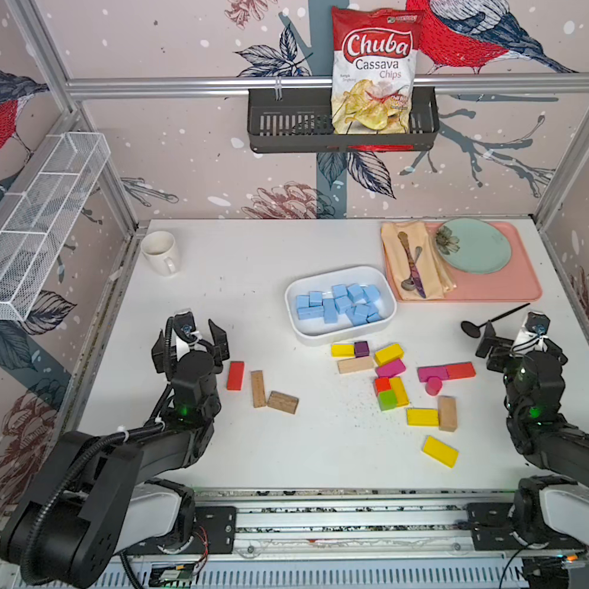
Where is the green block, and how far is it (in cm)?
(388, 398), 88.6 cm
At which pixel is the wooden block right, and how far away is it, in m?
(447, 405), 0.868 m
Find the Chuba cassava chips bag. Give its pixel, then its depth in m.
(373, 79), 0.864 m
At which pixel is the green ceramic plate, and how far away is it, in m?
(474, 246), 1.150 m
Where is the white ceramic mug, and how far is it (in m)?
(157, 246), 1.075 m
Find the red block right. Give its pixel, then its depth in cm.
(462, 370), 92.2 cm
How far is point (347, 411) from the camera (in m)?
0.883
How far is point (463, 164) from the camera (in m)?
1.142
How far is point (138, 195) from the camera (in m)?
1.200
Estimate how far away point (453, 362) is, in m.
0.943
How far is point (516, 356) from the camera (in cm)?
78.3
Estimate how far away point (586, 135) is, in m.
1.027
